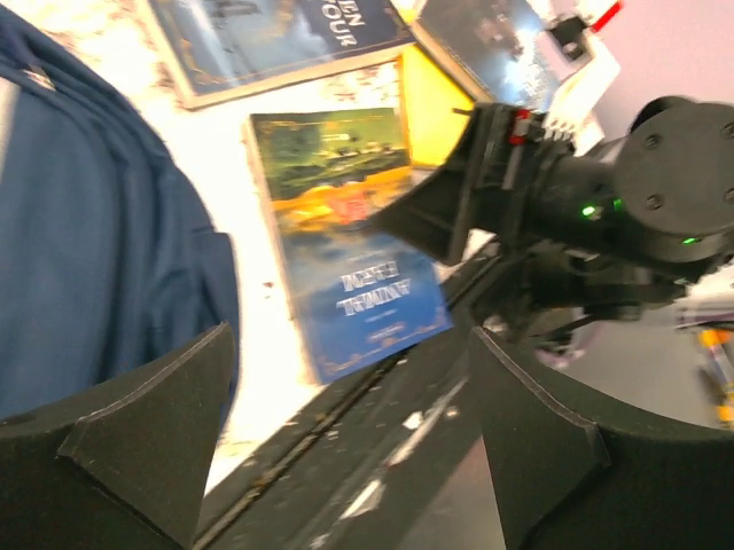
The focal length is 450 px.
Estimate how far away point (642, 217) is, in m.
0.192
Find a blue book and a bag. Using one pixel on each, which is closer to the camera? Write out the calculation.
Blue book: at (365, 298), depth ≈ 37.4 cm
Bag: at (118, 266), depth ≈ 24.5 cm
Depths: 24.5 < 37.4
Answer: bag
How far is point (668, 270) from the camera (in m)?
0.252
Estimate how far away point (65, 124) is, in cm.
22.5
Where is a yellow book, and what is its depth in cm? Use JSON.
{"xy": [431, 96], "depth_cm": 42.7}
